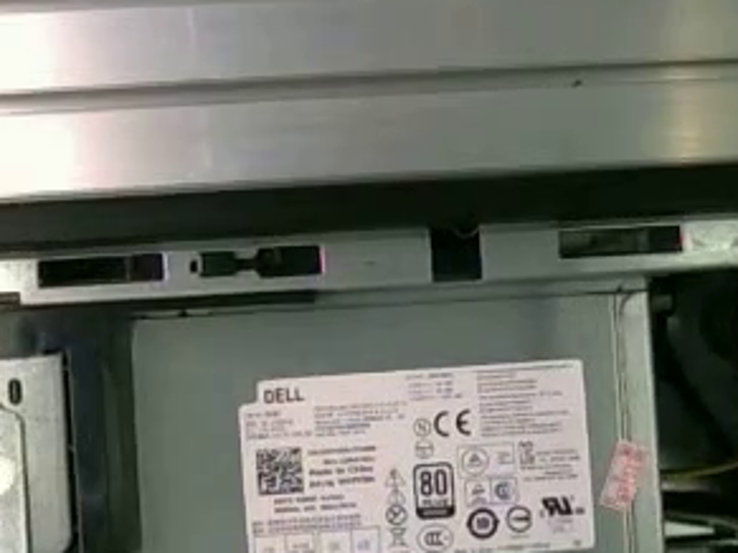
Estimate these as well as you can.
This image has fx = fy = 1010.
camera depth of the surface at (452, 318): 22.4 centimeters
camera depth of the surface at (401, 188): 21.5 centimeters
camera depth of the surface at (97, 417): 21.3 centimeters
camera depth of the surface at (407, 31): 39.3 centimeters
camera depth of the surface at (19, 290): 21.2 centimeters
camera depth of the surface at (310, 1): 39.2 centimeters
